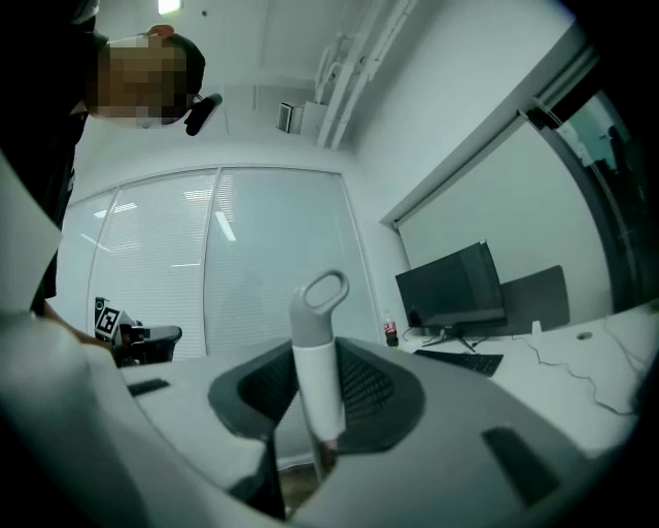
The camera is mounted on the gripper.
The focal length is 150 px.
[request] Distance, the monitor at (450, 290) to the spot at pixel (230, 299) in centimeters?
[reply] 121.9
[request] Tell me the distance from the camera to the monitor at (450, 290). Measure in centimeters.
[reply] 64.4
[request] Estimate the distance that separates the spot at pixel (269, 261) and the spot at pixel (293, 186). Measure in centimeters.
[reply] 70.9
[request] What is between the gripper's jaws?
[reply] A white cylinder with a grey loop top
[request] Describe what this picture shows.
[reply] A fisheye view of an office room shows a gripper holding a white cylindrical object with a grey loop, with a person leaning in at the left and a desk with a monitor and keyboard at the right.
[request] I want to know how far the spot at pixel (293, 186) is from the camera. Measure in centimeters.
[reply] 125.1
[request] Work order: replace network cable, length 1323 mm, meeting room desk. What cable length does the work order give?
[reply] 1323 mm
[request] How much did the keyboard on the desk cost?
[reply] Can't tell from the photo
